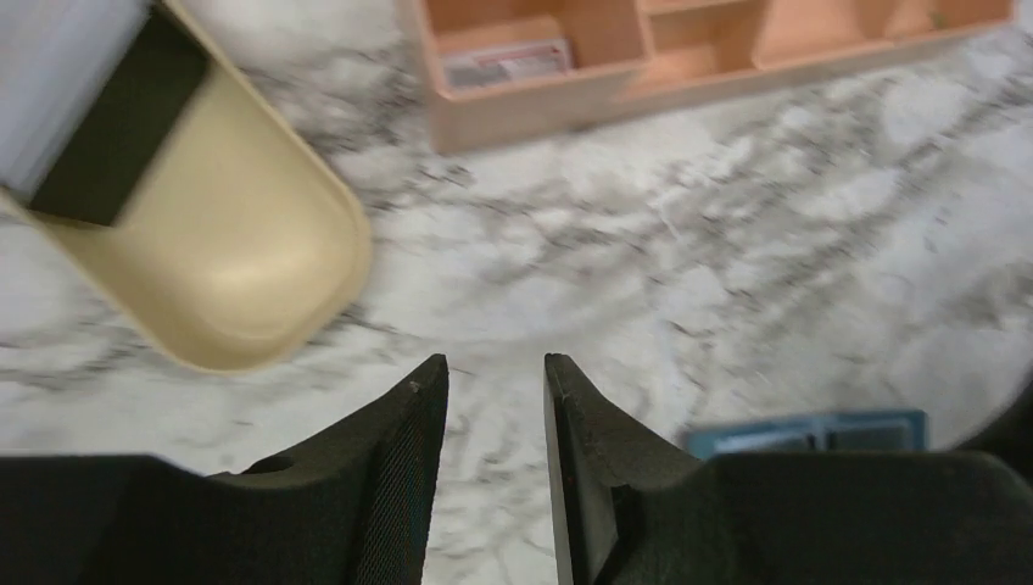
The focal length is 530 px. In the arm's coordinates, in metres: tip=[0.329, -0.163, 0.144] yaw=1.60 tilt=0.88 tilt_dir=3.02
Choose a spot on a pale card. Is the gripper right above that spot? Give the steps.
Pale card: at (49, 61)
Where the gripper would land: (461, 332)
Offset right in the picture: about -0.152 m
Offset up in the picture: about 0.104 m
Picture right, in the arm's axes = (cos(yaw), sin(yaw)) = (cos(1.60), sin(1.60)) = (-0.029, 1.000)
Picture up, in the arm's axes = (-sin(yaw), cos(yaw)) = (-1.000, -0.029)
Move = offset right * picture right + offset up * picture up = -0.152 * (-0.029, 1.000) + 0.104 * (-1.000, -0.029) = (-0.100, -0.155) m
Target = tip + move = (0.329, -0.163) + (-0.100, -0.155) = (0.229, -0.318) m
Distance to move = sqrt((-0.100)^2 + (-0.155)^2) = 0.184 m
Lined up (within 0.02 m)? 0.184 >= 0.02, so no
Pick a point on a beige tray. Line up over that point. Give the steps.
Beige tray: at (232, 244)
Where the gripper would land: (461, 332)
Offset right in the picture: about -0.111 m
Offset up in the picture: about 0.045 m
Picture right, in the arm's axes = (cos(yaw), sin(yaw)) = (cos(1.60), sin(1.60)) = (-0.029, 1.000)
Picture up, in the arm's axes = (-sin(yaw), cos(yaw)) = (-1.000, -0.029)
Move = offset right * picture right + offset up * picture up = -0.111 * (-0.029, 1.000) + 0.045 * (-1.000, -0.029) = (-0.042, -0.112) m
Target = tip + move = (0.329, -0.163) + (-0.042, -0.112) = (0.287, -0.275) m
Distance to move = sqrt((-0.042)^2 + (-0.112)^2) = 0.120 m
Lined up before moving (within 0.02 m)? 0.120 >= 0.02, so no
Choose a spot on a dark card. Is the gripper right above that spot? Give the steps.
Dark card: at (115, 122)
Where the gripper would land: (461, 332)
Offset right in the picture: about -0.141 m
Offset up in the picture: about 0.090 m
Picture right, in the arm's axes = (cos(yaw), sin(yaw)) = (cos(1.60), sin(1.60)) = (-0.029, 1.000)
Picture up, in the arm's axes = (-sin(yaw), cos(yaw)) = (-1.000, -0.029)
Move = offset right * picture right + offset up * picture up = -0.141 * (-0.029, 1.000) + 0.090 * (-1.000, -0.029) = (-0.086, -0.144) m
Target = tip + move = (0.329, -0.163) + (-0.086, -0.144) = (0.243, -0.307) m
Distance to move = sqrt((-0.086)^2 + (-0.144)^2) = 0.168 m
Lined up (within 0.02 m)? 0.168 >= 0.02, so no
